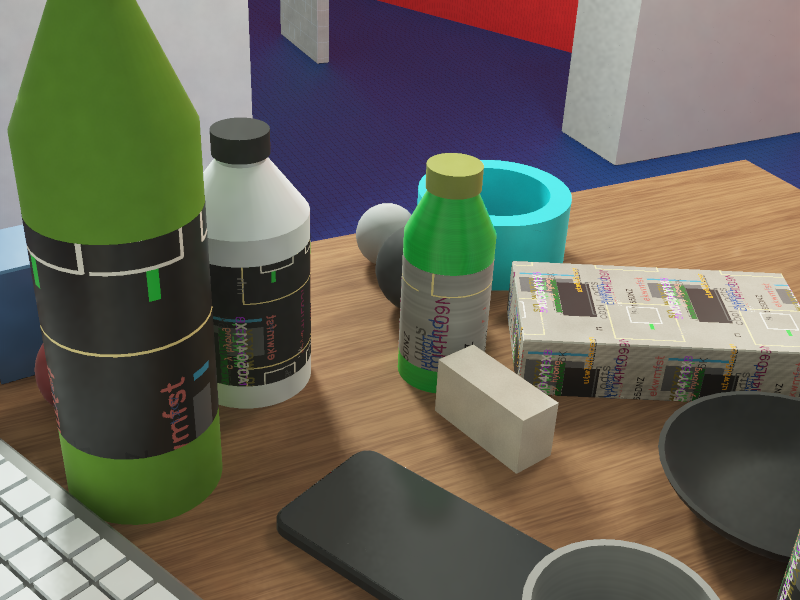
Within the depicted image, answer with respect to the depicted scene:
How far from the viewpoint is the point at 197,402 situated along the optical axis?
0.47 m

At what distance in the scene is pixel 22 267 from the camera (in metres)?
0.55

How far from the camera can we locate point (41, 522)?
18.09 inches

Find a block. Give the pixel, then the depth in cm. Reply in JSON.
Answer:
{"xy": [496, 408], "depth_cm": 52.3}

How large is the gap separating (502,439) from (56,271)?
0.776 feet

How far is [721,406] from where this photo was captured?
547 mm

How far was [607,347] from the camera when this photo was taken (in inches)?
22.27

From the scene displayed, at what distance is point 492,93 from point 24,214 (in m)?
2.42

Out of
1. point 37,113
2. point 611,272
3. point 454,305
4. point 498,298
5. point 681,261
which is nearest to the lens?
point 37,113

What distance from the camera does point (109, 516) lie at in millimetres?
483

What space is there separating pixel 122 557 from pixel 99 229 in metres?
0.14

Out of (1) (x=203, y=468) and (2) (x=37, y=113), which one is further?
(1) (x=203, y=468)

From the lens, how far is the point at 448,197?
529 mm

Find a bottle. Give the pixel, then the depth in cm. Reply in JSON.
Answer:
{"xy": [256, 269], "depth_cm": 51.9}

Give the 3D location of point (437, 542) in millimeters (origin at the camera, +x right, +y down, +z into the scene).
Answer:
(17, 111, 471)

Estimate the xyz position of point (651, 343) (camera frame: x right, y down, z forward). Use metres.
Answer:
(0.139, 0.024, 0.567)

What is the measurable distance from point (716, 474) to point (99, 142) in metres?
0.34

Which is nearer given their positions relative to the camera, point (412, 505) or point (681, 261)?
point (412, 505)

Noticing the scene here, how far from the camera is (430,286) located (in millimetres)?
547
